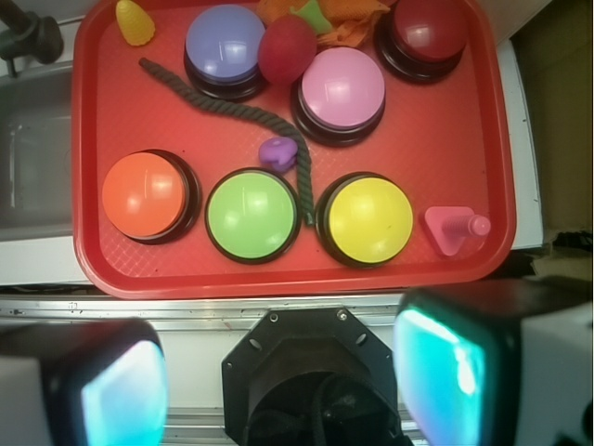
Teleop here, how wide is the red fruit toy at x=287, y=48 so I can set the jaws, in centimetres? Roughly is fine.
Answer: 4cm.
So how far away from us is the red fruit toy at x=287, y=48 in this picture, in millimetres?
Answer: 226mm.
